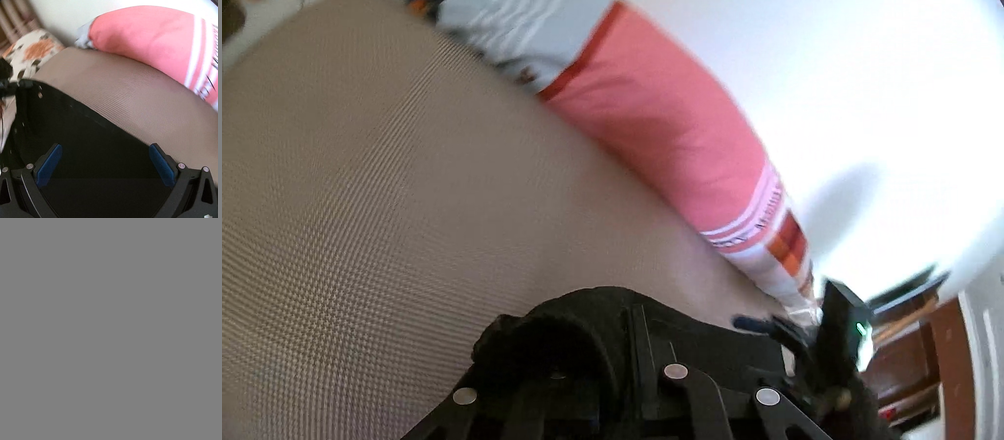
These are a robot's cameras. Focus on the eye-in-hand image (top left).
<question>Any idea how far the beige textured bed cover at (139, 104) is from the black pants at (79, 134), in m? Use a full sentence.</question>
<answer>In the real scene, the beige textured bed cover at (139, 104) and the black pants at (79, 134) are separated by 0.118 m, point to point.</answer>
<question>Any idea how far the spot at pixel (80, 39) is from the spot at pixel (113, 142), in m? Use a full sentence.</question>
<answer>In the real scene, the spot at pixel (80, 39) and the spot at pixel (113, 142) are separated by 0.390 m, point to point.</answer>
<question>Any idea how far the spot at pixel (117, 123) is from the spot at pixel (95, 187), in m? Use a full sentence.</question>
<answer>In the real scene, the spot at pixel (117, 123) and the spot at pixel (95, 187) are separated by 0.109 m, point to point.</answer>
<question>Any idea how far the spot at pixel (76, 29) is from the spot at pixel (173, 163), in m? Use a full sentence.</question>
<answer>In the real scene, the spot at pixel (76, 29) and the spot at pixel (173, 163) are separated by 0.607 m, point to point.</answer>
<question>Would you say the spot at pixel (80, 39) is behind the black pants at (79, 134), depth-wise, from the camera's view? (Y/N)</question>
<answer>Y</answer>
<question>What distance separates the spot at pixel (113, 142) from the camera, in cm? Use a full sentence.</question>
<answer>The spot at pixel (113, 142) has a depth from the camera of 15.0 cm.</answer>
